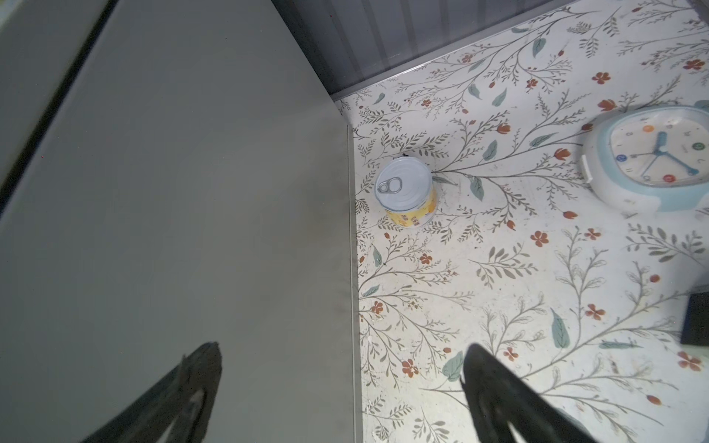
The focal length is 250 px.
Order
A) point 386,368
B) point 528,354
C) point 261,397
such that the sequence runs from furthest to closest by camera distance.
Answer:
point 386,368 → point 528,354 → point 261,397

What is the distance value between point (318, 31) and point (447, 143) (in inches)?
11.81

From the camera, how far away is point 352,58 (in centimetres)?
49.4

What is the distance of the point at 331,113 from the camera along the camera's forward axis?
400 millimetres

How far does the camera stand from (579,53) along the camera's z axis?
335 mm

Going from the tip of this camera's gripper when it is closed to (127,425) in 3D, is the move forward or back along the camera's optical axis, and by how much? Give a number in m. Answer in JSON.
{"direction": "back", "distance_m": 0.036}

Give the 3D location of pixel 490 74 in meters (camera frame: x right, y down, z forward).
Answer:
(0.232, -0.205, 0.384)

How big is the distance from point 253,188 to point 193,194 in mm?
55

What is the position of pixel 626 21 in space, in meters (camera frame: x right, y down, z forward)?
(0.369, -0.235, 0.322)

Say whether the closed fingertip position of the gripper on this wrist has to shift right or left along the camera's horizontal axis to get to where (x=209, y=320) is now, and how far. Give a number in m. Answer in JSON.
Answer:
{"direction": "left", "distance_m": 0.079}

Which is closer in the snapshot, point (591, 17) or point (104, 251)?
point (104, 251)

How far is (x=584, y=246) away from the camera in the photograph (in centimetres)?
26.6

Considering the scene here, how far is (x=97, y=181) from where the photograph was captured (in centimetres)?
11.3

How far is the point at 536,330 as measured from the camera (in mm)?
261

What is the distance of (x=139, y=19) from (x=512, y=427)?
0.24m

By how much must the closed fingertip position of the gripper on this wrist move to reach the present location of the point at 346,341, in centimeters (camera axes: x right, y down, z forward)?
(0.8, 9.6, 21.7)

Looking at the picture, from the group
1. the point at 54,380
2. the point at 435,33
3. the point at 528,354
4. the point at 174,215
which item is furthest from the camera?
the point at 435,33

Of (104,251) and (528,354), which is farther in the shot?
(528,354)

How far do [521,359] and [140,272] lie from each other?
337mm

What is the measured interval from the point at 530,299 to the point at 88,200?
369mm

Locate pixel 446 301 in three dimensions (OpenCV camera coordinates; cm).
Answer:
(12.9, 9.9, 30.7)

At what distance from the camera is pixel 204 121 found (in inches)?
6.78

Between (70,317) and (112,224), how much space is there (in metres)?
0.04

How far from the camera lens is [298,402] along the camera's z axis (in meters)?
0.21

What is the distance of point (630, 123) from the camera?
10.24 inches

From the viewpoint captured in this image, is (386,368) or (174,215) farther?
(386,368)

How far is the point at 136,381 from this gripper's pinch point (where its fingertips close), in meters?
0.10
